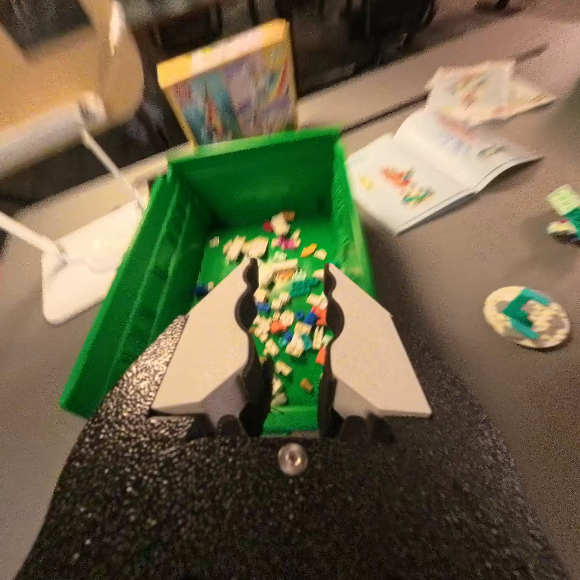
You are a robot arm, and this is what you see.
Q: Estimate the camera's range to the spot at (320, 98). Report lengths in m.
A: About 0.53 metres
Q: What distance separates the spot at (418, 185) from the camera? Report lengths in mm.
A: About 338 millimetres
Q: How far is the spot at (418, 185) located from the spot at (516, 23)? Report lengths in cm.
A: About 61 centimetres
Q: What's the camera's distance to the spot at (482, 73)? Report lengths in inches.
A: About 18 inches
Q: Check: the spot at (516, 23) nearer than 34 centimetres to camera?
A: No
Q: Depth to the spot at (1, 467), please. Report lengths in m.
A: About 0.25 metres
